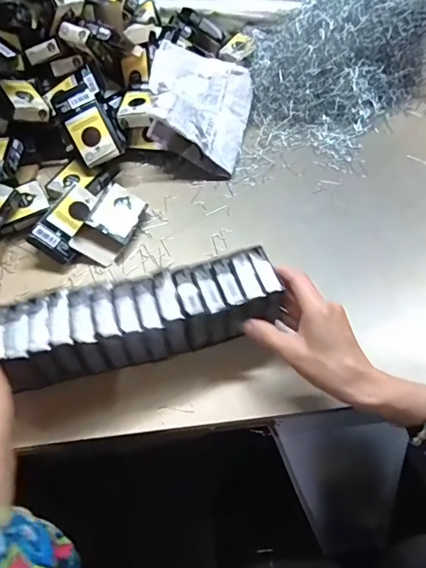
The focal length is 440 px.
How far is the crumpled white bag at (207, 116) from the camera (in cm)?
63.3
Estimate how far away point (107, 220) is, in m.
0.526
